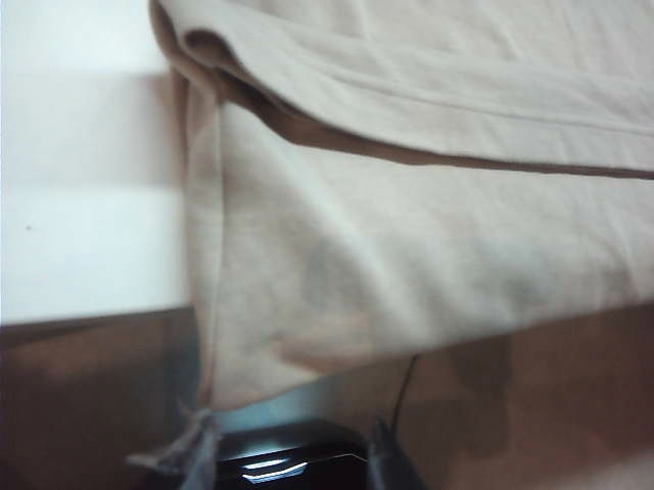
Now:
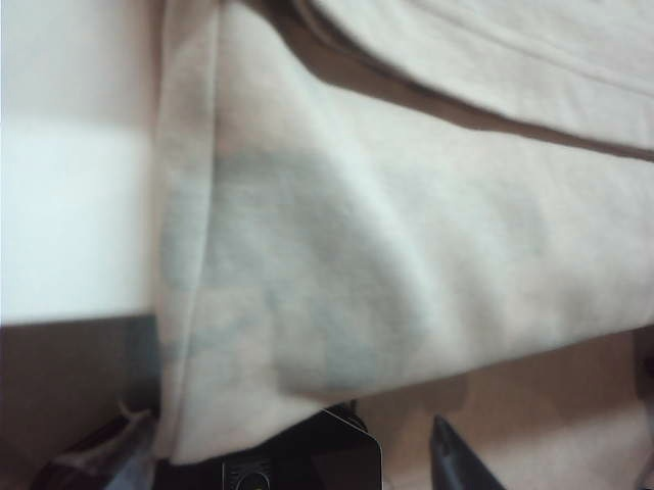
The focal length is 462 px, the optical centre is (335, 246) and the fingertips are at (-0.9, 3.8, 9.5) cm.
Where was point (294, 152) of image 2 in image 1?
[275, 190]
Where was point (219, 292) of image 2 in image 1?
[232, 284]
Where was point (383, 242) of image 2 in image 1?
[345, 245]
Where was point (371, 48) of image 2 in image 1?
[322, 118]
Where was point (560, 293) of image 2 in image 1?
[504, 282]
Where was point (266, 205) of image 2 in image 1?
[259, 225]
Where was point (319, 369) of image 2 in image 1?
[308, 340]
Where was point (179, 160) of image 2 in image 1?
[201, 202]
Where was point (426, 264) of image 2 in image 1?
[382, 261]
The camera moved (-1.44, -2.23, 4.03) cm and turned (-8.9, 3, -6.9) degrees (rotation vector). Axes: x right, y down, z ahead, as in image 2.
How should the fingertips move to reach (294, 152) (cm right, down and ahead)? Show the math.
In image 1: (275, 190)
Lens distortion: small
With the camera's turn undone = (275, 190) rotated by (8.9, -3, 6.9) degrees = (260, 106)
Disparity in y = 106 - 152 = -46 px
Pixels from centre = 106 - 246 = -140 px
Depth = (focal length * move down - pixels from centre * move ahead) / disparity = (462 * (-2.23) - (-140) * 4.03) / (-46) = (-1030.26 - (-564.2)) / (-46) = -466.06 / (-46) = 10.1 cm
Right of the camera = (x - centre x) * depth / focal length = (294 - 335) * 10.1 / 462 = -0.9 cm
Down from the camera = (y - centre y) * depth / focal length = (152 - 246) * 10.1 / 462 = -2.1 cm
From the fingertips = (right, down, depth) - fingertips = (-0.9, -2.1, 10.1) - (-0.9, 3.8, 9.5) = (0.0, -5.9, 0.6) cm
Between the fingers? no
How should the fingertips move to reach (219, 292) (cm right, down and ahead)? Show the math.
In image 1: (232, 284)
Lens distortion: small
With the camera's turn undone = (232, 284) rotated by (8.9, -3, 6.9) degrees = (207, 198)
Disparity in y = 198 - 292 = -94 px
Pixels from centre = 198 - 246 = -48 px
Depth = (focal length * move down - pixels from centre * move ahead) / disparity = (462 * (-2.23) - (-48) * 4.03) / (-94) = (-1030.26 - (-193.44)) / (-94) = -836.82 / (-94) = 8.9 cm
Right of the camera = (x - centre x) * depth / focal length = (219 - 335) * 8.9 / 462 = -2.2 cm
Down from the camera = (y - centre y) * depth / focal length = (292 - 246) * 8.9 / 462 = 0.9 cm
From the fingertips = (right, down, depth) - fingertips = (-2.2, 0.9, 8.9) - (-0.9, 3.8, 9.5) = (-1.3, -2.9, -0.6) cm
Between the fingers? no
